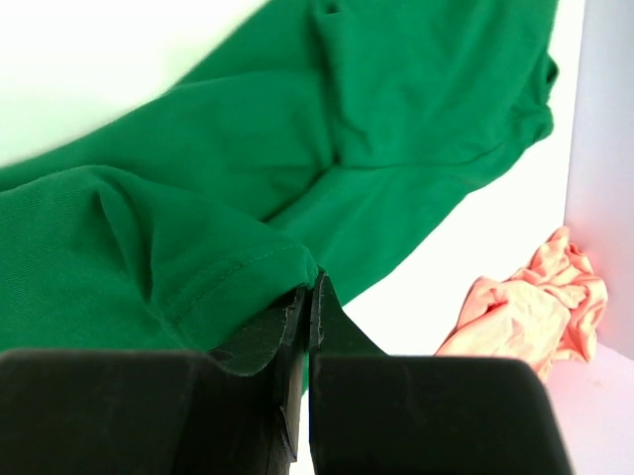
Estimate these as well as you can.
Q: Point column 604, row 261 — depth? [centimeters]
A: 49.2
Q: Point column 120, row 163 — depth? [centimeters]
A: 14.6
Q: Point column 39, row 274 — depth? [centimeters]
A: 13.6
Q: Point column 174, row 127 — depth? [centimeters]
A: 15.2
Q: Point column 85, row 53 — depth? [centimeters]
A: 13.4
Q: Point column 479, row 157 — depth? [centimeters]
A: 27.2
